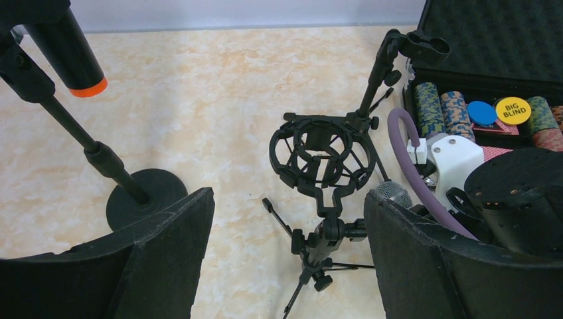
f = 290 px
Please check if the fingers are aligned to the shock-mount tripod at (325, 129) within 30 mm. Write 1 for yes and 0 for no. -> 0
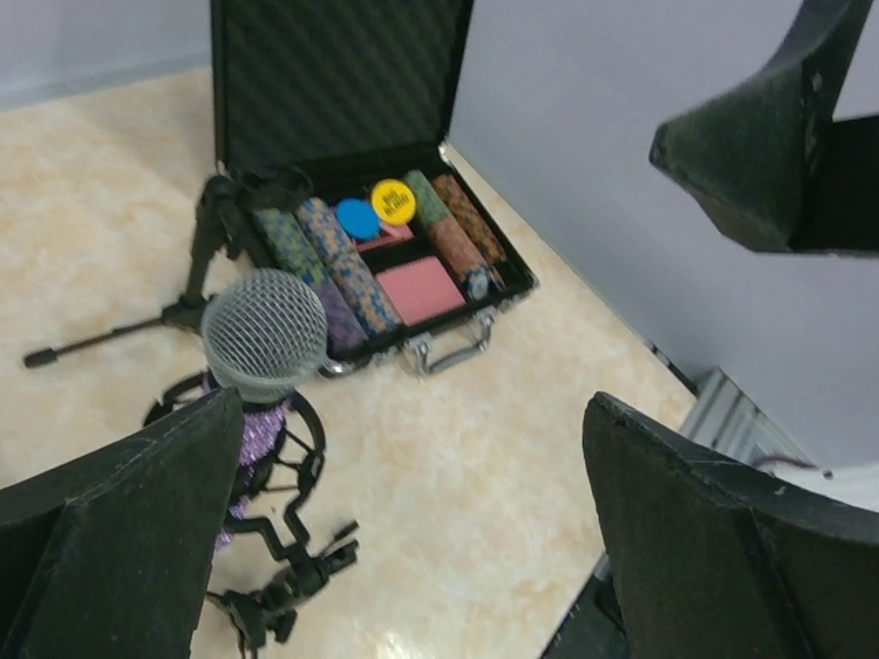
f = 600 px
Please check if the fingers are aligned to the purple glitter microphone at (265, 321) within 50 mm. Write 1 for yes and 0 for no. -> 0
